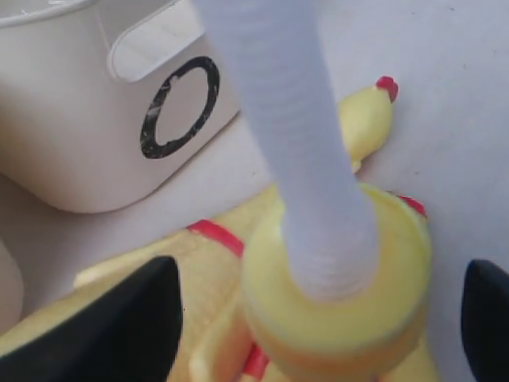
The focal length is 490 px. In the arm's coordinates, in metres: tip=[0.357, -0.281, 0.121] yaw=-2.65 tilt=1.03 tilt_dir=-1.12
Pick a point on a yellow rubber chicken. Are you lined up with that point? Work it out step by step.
Yellow rubber chicken: pixel (217, 348)
Where the gripper would land, going straight down: (325, 292)
Gap right in the picture ≈ -0.034 m
Gap up in the picture ≈ 0.016 m, ignoring height (the point only appears below the landing spot because of the viewpoint)
Picture right, in the arm's axes = (cos(yaw), sin(yaw)) = (cos(-2.65), sin(-2.65)) = (-0.882, -0.472)
Picture up, in the arm's axes = (-sin(yaw), cos(yaw)) = (0.472, -0.882)
Move = gap right × picture right + gap up × picture up = -0.034 × (-0.882, -0.472) + 0.016 × (0.472, -0.882) = (0.038, 0.002) m
Goal = tip + move = (0.357, -0.281) + (0.038, 0.002) = (0.395, -0.279) m
Distance to move = √(0.038² + 0.002²) = 0.038 m
Lined up (within 0.02 m)? 0.038 ≥ 0.02, so no
